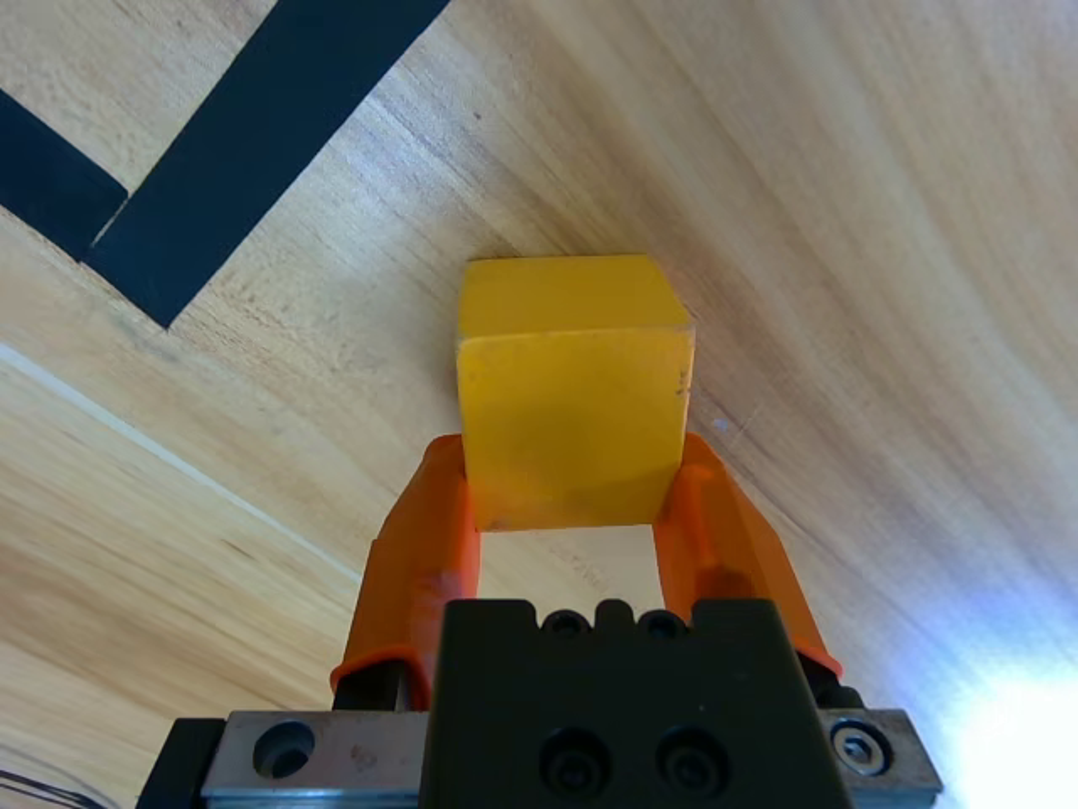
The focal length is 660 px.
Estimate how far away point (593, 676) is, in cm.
7.3
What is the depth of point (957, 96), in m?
0.124
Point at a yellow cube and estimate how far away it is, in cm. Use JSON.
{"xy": [575, 346], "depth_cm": 10.8}
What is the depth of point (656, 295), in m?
0.117
